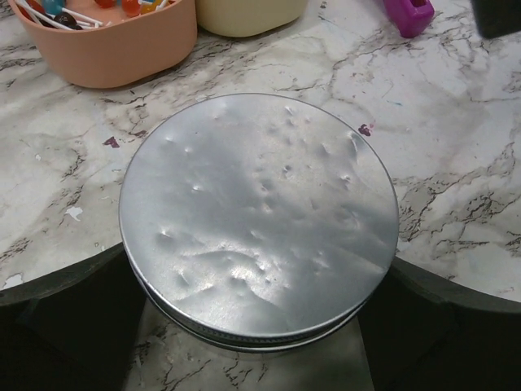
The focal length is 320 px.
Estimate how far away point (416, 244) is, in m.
0.163
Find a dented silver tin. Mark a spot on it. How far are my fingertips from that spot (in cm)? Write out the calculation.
Where the fingertips would meet: pixel (248, 240), depth ≈ 14.9 cm
Dented silver tin: pixel (259, 216), depth ≈ 9.0 cm
Forward = object depth − fingertip depth = 9.0 − 14.9 = -5.9 cm
Right of the fingertips ≈ 0.6 cm
Down from the fingertips ≈ -1.4 cm
Distance = √(forward² + right² + down²) = √((-5.9)² + 0.6² + (-1.4)²) = 6.1 cm
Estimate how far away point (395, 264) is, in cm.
10.2
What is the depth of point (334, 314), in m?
0.079
